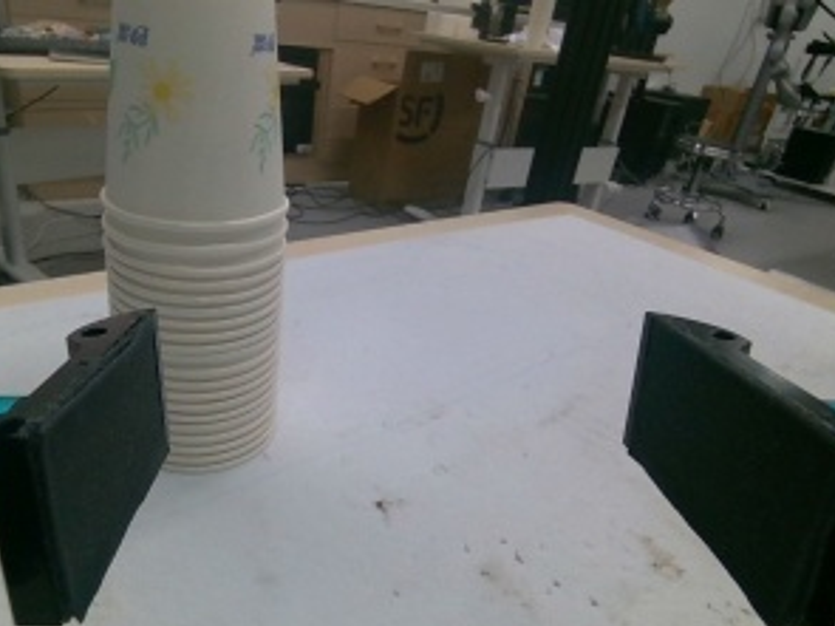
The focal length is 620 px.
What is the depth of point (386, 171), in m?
2.655
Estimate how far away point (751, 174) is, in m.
4.423
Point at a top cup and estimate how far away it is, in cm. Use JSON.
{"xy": [193, 160], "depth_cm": 20.4}
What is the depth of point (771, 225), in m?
3.317
